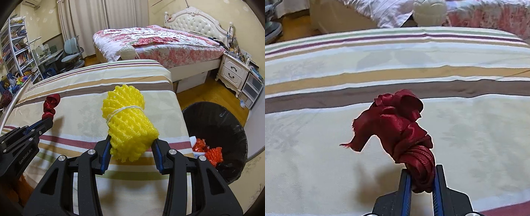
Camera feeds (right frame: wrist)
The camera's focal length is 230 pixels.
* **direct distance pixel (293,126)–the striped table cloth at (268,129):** 2.9 centimetres.
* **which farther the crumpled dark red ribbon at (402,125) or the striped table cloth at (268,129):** The striped table cloth.
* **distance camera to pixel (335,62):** 29.2 centimetres.
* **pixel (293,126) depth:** 20.6 centimetres.
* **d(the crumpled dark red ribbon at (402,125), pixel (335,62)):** 20.0 centimetres.
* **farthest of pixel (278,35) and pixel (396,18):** Pixel (278,35).
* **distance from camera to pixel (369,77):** 26.1 centimetres.
